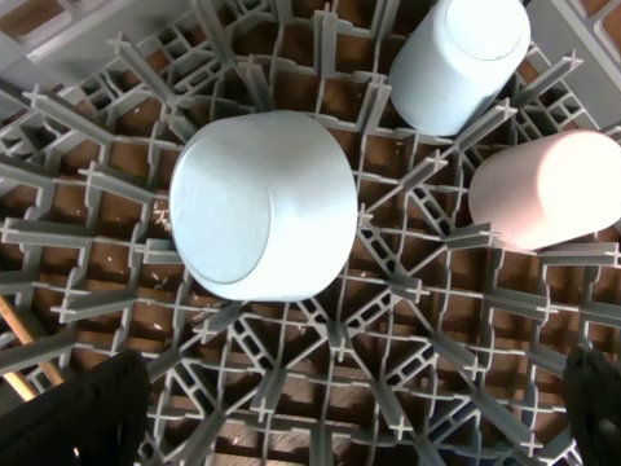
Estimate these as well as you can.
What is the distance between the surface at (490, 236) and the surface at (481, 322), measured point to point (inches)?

The distance is about 4.2 inches.

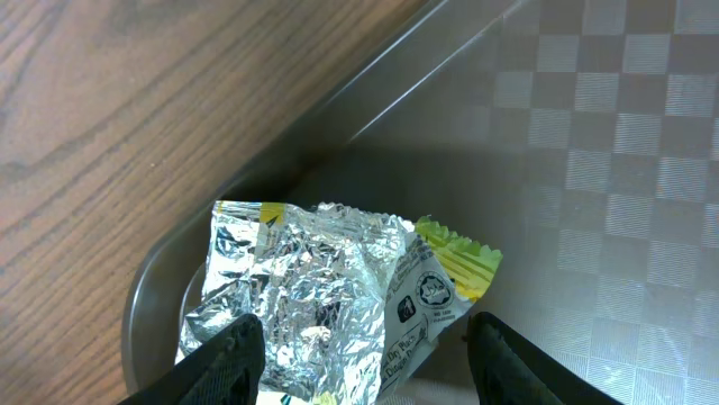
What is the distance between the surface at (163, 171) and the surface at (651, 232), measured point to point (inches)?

The distance is about 7.3 inches.

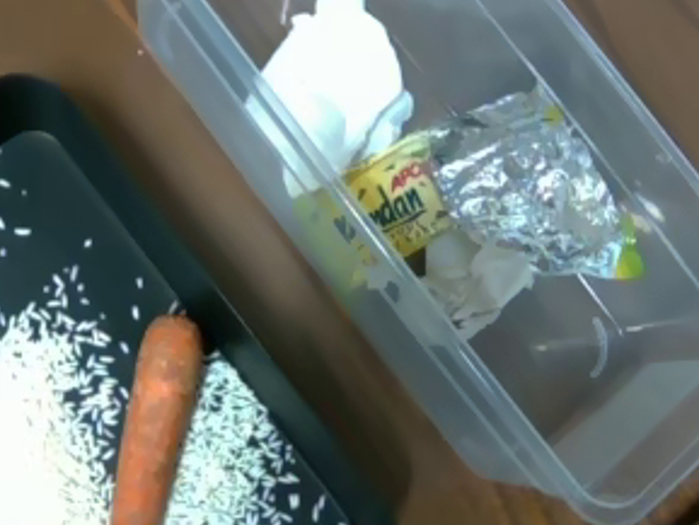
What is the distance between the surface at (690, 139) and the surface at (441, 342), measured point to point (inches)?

The distance is about 9.7 inches.

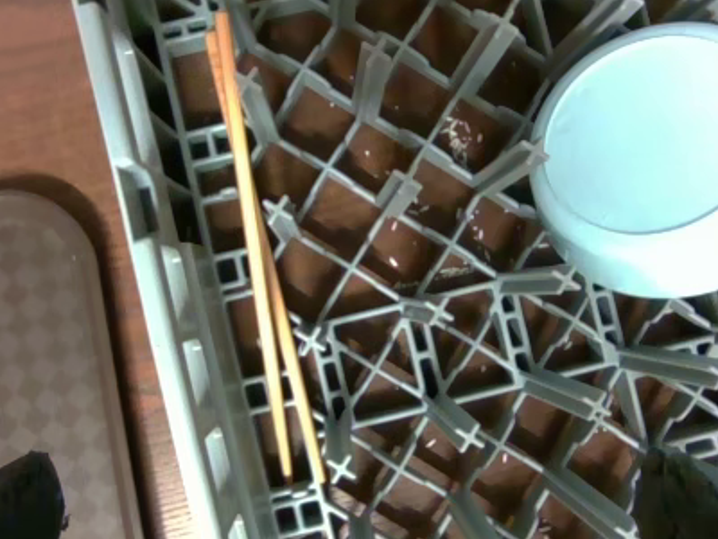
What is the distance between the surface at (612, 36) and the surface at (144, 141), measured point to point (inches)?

The distance is about 8.6 inches.

